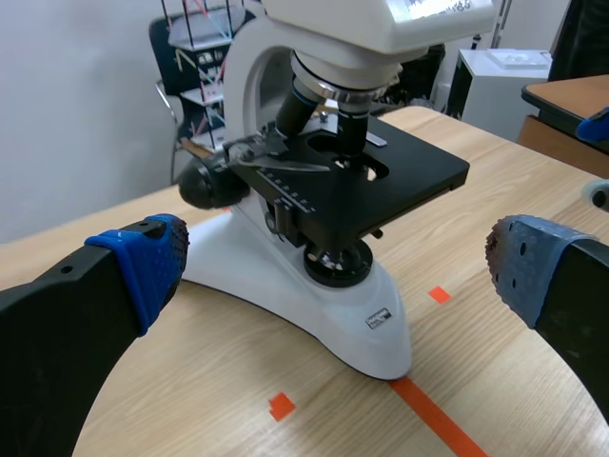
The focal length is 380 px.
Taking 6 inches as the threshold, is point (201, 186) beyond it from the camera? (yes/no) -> yes
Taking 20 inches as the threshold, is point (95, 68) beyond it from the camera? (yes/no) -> yes
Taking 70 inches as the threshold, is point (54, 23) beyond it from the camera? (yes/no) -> no
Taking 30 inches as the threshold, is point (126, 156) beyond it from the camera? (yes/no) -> yes
